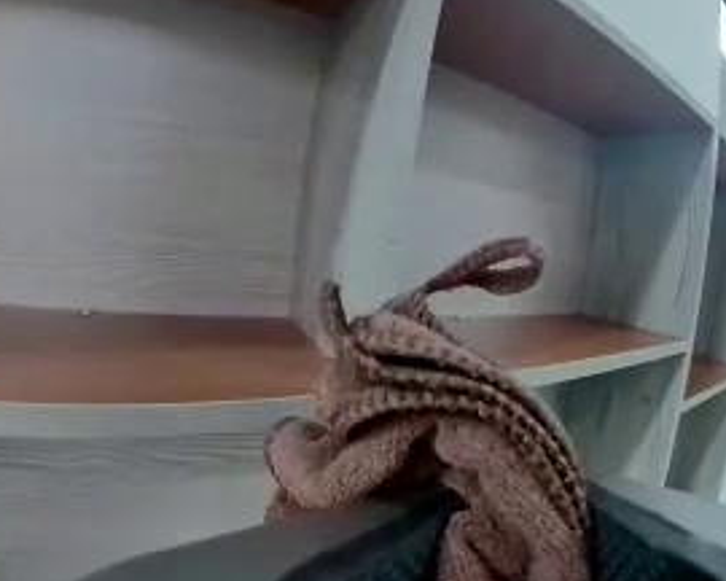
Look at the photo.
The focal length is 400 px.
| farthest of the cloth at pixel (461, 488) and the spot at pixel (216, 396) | spot at pixel (216, 396) |
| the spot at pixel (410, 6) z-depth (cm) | 15.1 |
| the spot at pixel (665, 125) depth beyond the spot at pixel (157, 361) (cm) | 9.9 |
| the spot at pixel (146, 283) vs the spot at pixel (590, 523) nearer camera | spot at pixel (590, 523) |
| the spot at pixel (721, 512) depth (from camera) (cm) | 5.2 |
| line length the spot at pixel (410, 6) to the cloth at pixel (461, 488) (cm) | 17.6 |
